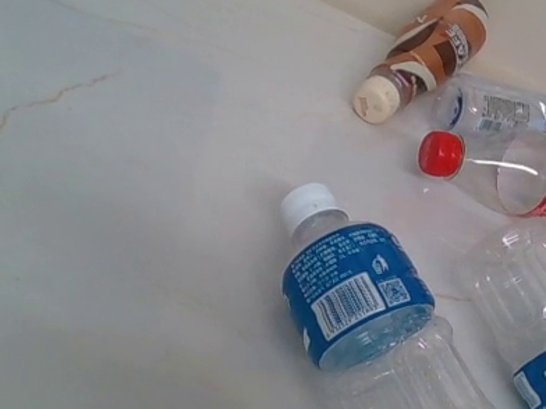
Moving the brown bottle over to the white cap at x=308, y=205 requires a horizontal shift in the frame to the left.
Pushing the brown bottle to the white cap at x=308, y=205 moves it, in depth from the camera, closer
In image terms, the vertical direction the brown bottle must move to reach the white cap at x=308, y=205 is down.
